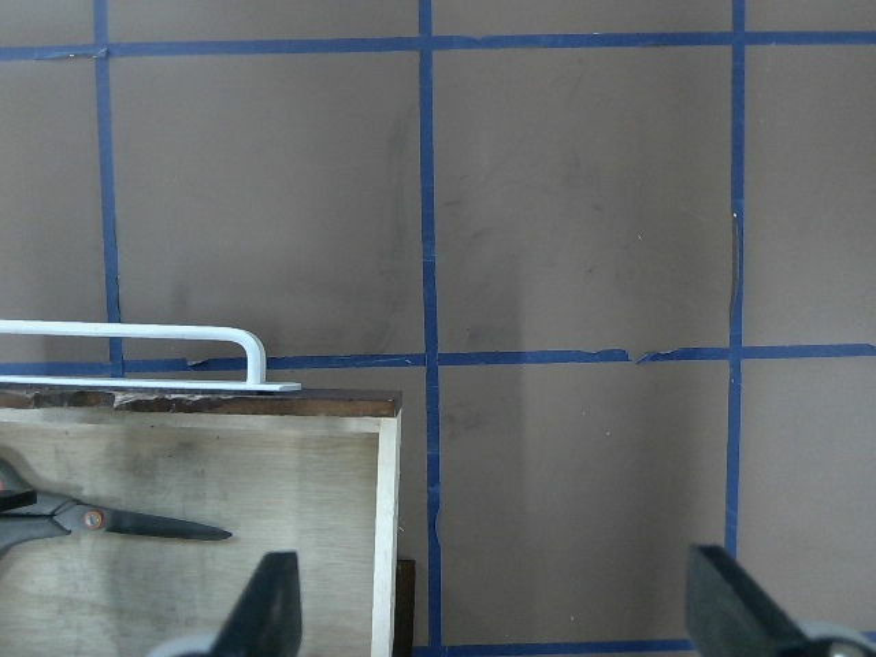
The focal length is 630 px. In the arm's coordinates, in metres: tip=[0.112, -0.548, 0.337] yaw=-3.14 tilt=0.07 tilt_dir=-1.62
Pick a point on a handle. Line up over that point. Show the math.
Handle: pixel (19, 327)
Going straight down, the gripper lands at: (456, 392)
Offset right in the image ≈ -0.238 m
Offset up in the image ≈ 0.059 m
Image right, in the arm's axes = (cos(yaw), sin(yaw)) = (cos(-3.14), sin(-3.14)) = (-1.000, -0.002)
Image up, in the arm's axes = (-sin(yaw), cos(yaw)) = (0.002, -1.000)
Move = offset right * image right + offset up * image up = -0.238 * (-1.000, -0.002) + 0.059 * (0.002, -1.000) = (0.238, -0.059) m
Goal = tip + move = (0.112, -0.548) + (0.238, -0.059) = (0.350, -0.607) m
Length of the move = sqrt(0.238^2 + (-0.059)^2) = 0.245 m
Lined up before the move (within 0.02 m)? 0.245 >= 0.02, so no
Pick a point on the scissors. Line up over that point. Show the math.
Scissors: pixel (34, 513)
Going straight down, the gripper lands at: (456, 392)
Offset right in the image ≈ -0.245 m
Offset up in the image ≈ -0.048 m
Image right, in the arm's axes = (cos(yaw), sin(yaw)) = (cos(-3.14), sin(-3.14)) = (-1.000, -0.002)
Image up, in the arm's axes = (-sin(yaw), cos(yaw)) = (0.002, -1.000)
Move = offset right * image right + offset up * image up = -0.245 * (-1.000, -0.002) + (-0.048) * (0.002, -1.000) = (0.245, 0.048) m
Goal = tip + move = (0.112, -0.548) + (0.245, 0.048) = (0.357, -0.500) m
Length of the move = sqrt(0.245^2 + 0.048^2) = 0.250 m
Lined up before the move (within 0.02 m)? 0.250 >= 0.02, so no
